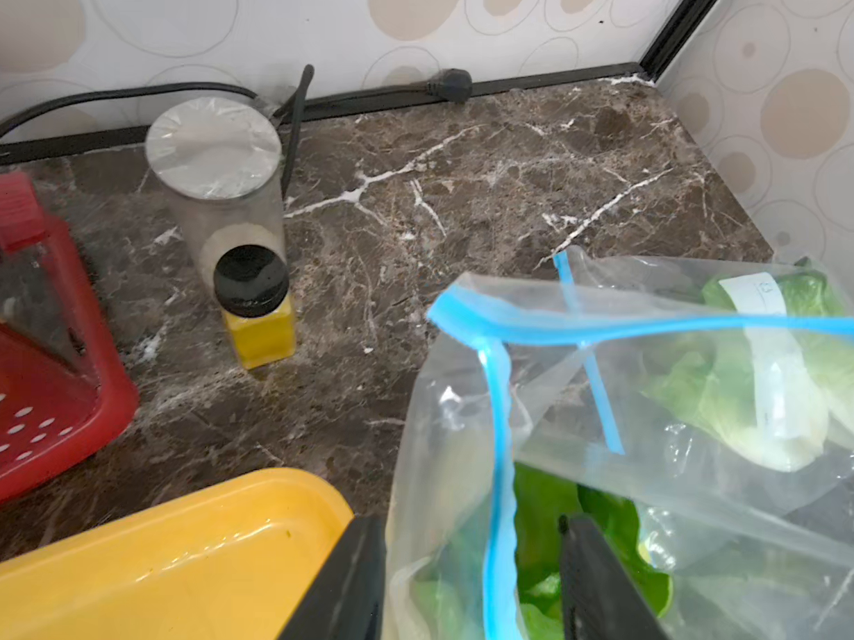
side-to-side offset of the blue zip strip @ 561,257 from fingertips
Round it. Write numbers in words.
Nine centimetres right.

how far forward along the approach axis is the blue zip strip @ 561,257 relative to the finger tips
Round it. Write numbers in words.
Thirty-six centimetres.

